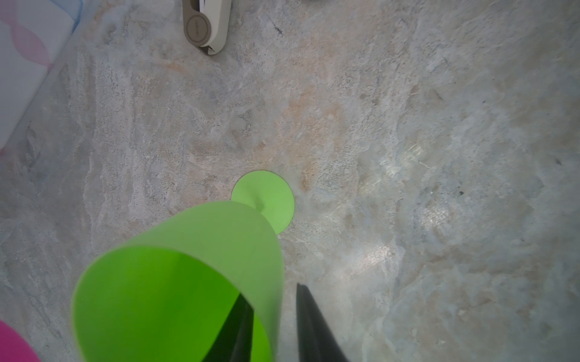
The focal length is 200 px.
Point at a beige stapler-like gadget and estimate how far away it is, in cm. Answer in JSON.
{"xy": [206, 14], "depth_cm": 18.3}
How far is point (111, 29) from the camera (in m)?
0.225
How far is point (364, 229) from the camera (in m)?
0.224
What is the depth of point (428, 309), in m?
0.230
